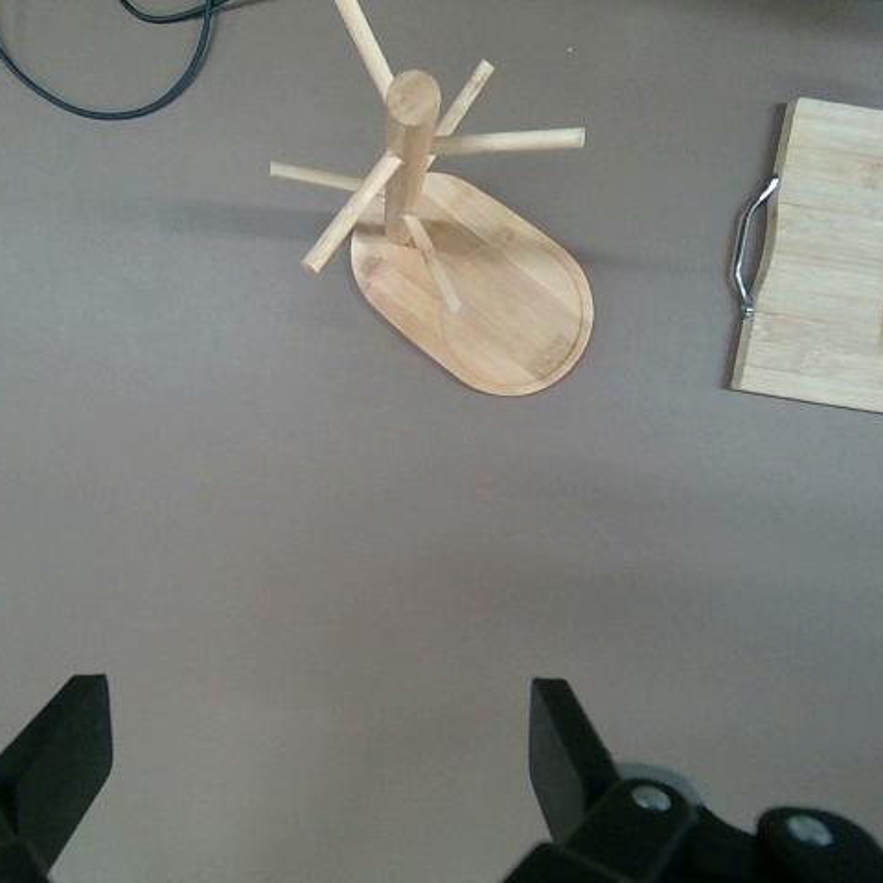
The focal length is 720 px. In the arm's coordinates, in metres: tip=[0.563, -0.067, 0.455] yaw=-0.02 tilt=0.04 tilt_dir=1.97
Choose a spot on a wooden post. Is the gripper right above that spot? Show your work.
Wooden post: pixel (414, 92)
Spot straight below the gripper: (362, 491)
Error right in the picture: about 0.034 m
Error up in the picture: about 0.212 m
Picture right, in the arm's axes = (cos(yaw), sin(yaw)) = (cos(-0.02), sin(-0.02)) = (1.000, -0.020)
Picture up, in the arm's axes = (-sin(yaw), cos(yaw)) = (0.020, 1.000)
Move = error right * picture right + error up * picture up = 0.034 * (1.000, -0.020) + 0.212 * (0.020, 1.000) = (0.038, 0.211) m
Target = tip + move = (0.563, -0.067) + (0.038, 0.211) = (0.601, 0.144) m
Distance to move = sqrt(0.038^2 + 0.211^2) = 0.214 m
Lined up (within 0.02 m)? 0.214 >= 0.02, so no
